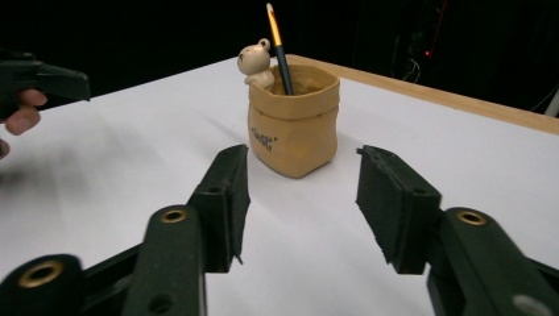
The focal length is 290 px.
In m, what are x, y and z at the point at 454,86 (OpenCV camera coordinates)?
(0.993, -0.407, 1.613)

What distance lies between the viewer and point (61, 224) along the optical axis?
21.9 centimetres

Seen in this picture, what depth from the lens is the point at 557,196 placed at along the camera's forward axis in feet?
0.706

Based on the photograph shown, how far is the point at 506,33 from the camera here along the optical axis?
1.298m

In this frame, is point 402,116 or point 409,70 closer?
point 402,116

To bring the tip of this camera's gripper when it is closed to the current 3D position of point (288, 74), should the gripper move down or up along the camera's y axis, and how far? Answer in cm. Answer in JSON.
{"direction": "up", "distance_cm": 7.9}

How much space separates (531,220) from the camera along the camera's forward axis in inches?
7.78

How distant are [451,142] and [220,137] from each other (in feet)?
0.780

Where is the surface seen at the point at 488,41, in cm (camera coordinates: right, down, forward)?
(102.3, -57.0, 138.8)

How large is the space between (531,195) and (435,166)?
6.8 centimetres

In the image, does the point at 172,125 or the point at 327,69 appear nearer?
the point at 172,125

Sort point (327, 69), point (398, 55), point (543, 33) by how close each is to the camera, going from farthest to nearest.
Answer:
point (398, 55) > point (543, 33) > point (327, 69)

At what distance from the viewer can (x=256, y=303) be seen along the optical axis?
0.526 feet

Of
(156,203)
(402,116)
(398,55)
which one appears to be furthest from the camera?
(398,55)

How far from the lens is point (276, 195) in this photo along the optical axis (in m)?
0.233

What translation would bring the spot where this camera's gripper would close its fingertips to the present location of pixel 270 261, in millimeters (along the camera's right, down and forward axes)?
(-14, 59, 70)

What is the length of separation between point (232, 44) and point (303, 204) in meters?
1.042

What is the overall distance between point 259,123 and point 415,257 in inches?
7.16

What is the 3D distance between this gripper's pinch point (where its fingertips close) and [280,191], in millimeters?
127

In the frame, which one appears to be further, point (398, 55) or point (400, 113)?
point (398, 55)

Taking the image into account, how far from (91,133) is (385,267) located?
0.346m

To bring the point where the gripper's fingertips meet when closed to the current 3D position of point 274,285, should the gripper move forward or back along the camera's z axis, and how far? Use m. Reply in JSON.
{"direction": "forward", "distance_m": 0.056}

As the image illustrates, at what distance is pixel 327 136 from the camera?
0.237 m

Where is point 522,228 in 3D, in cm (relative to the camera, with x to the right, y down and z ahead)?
(16.5, 4.8, 19.2)

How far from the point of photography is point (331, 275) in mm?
171

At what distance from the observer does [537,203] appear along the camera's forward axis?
0.210 meters

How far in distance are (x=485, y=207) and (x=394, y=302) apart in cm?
11.2
